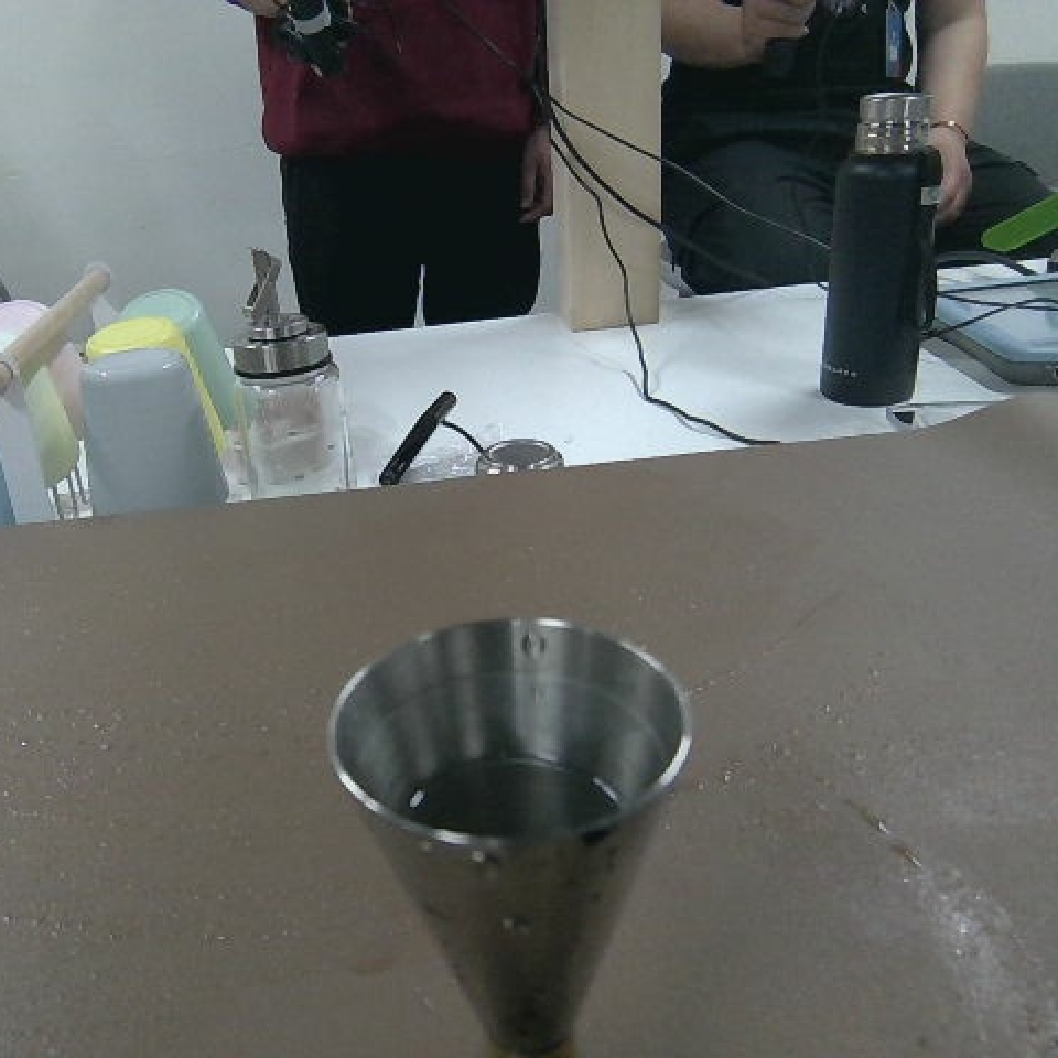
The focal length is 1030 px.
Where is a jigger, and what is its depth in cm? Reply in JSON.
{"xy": [508, 750], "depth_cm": 15.5}
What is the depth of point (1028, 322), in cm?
85.5
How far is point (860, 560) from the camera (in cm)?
38.8
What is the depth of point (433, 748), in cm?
15.4
